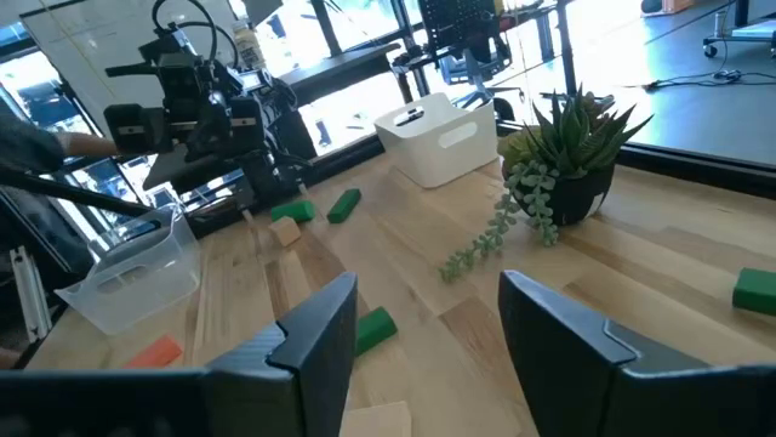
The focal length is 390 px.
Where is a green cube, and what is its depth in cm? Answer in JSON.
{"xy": [300, 210], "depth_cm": 60.0}
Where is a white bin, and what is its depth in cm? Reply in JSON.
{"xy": [440, 145], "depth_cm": 52.6}
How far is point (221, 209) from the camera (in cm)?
73.6
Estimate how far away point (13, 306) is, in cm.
61.0
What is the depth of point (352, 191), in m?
0.612
